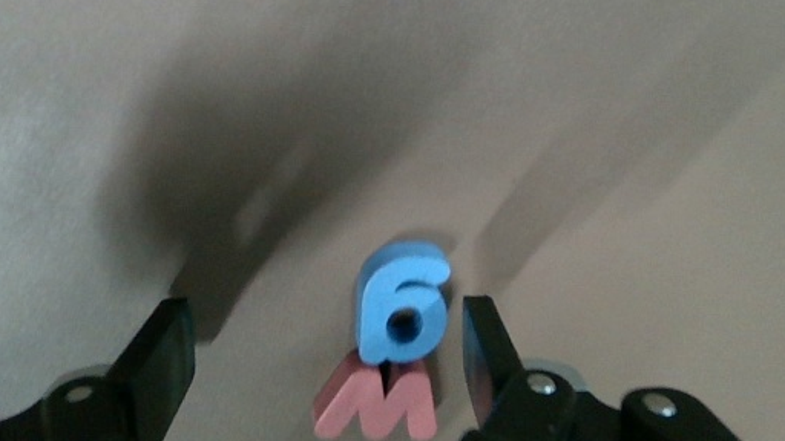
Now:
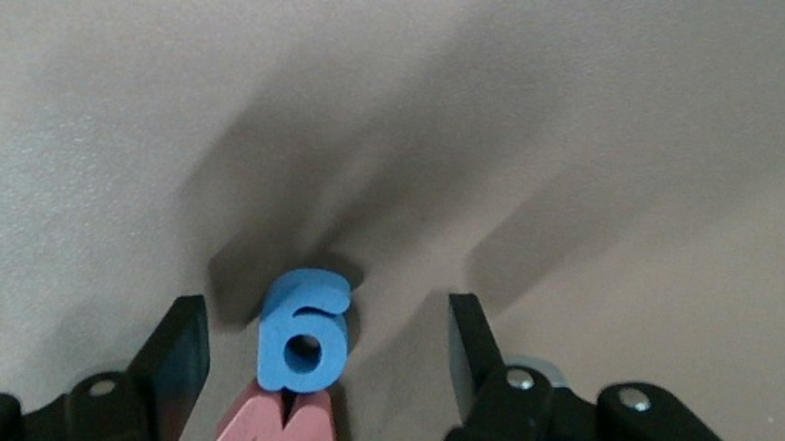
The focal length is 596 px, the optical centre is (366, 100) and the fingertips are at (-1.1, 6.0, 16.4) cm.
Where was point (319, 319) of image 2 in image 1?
[421, 291]
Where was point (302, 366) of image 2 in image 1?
[403, 337]
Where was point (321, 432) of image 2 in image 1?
[421, 398]
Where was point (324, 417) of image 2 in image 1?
[424, 383]
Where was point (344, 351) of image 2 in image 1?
[444, 319]
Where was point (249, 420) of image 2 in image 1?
[351, 394]
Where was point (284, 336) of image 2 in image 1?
[387, 310]
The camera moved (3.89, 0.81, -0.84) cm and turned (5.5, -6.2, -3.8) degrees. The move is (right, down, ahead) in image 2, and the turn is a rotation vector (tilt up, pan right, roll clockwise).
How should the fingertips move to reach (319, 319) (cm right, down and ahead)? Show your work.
In image 1: (421, 291)
Lens distortion: small
Corrected for the turn = (421, 291) rotated by (-5.5, 6.2, 3.8) degrees = (475, 365)
Disparity in x = 475 - 319 = 156 px
Pixels from centre = 475 - 366 = 109 px
Depth = (focal length · move right - pixels from centre · move ahead) / disparity = (596 · 3.89 - 109 · (-0.84)) / 156 = (2318.44 - (-91.56)) / 156 = 2410 / 156 = 15.4 cm
Right of the camera = (x - centre x) · depth / focal length = (319 - 366) · 15.4 / 596 = -1.2 cm
Down from the camera = (y - centre y) · depth / focal length = (319 - 100) · 15.4 / 596 = 5.7 cm
From the fingertips = (right, down, depth) - fingertips = (-1.2, 5.7, 15.4) - (-1.1, 6.0, 16.4) = (-0.1, -0.3, -1.0) cm
Between the fingers? yes
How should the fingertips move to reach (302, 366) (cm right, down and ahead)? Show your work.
In image 1: (403, 337)
Lens distortion: small
Corrected for the turn = (403, 337) rotated by (-5.5, 6.2, 3.8) degrees = (453, 414)
Disparity in x = 453 - 302 = 151 px
Pixels from centre = 453 - 366 = 87 px
Depth = (focal length · move right - pixels from centre · move ahead) / disparity = (596 · 3.89 - 87 · (-0.84)) / 151 = (2318.44 - (-73.08)) / 151 = 2391.52 / 151 = 15.8 cm
Right of the camera = (x - centre x) · depth / focal length = (302 - 366) · 15.8 / 596 = -1.7 cm
Down from the camera = (y - centre y) · depth / focal length = (366 - 100) · 15.8 / 596 = 7.1 cm
From the fingertips = (right, down, depth) - fingertips = (-1.7, 7.1, 15.8) - (-1.1, 6.0, 16.4) = (-0.6, 1.1, -0.6) cm
Between the fingers? maybe
